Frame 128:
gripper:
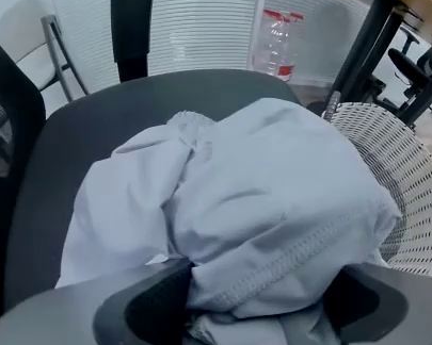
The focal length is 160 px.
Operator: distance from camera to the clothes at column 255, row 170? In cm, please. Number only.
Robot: 6.7
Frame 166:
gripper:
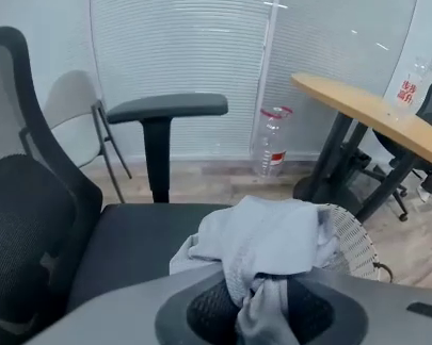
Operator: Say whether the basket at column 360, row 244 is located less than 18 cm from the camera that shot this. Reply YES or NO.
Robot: NO
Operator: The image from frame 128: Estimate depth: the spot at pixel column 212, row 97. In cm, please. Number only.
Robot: 19.2
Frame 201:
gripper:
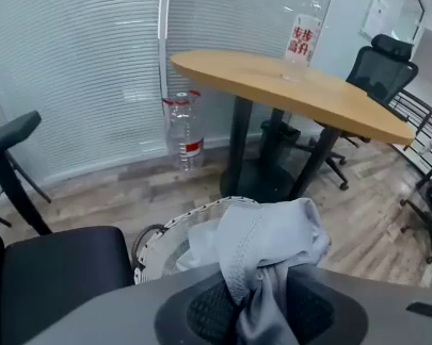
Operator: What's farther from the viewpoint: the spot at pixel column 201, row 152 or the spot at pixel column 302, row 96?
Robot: spot at pixel column 201, row 152
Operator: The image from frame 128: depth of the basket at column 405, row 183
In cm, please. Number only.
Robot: 26.5
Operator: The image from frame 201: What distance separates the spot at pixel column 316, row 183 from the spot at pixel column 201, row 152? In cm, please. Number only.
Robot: 91.1
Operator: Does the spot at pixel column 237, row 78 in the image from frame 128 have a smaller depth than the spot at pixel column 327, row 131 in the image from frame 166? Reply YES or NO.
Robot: YES
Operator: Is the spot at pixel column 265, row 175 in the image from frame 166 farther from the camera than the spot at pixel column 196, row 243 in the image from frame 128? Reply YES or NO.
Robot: YES
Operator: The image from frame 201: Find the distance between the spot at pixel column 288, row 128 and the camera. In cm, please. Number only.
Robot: 110.8
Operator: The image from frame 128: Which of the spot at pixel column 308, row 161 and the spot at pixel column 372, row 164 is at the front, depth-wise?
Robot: spot at pixel column 308, row 161
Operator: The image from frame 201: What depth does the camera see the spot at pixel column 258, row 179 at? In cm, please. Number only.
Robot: 111.3
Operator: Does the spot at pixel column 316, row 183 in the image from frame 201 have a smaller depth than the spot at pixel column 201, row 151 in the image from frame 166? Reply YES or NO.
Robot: YES
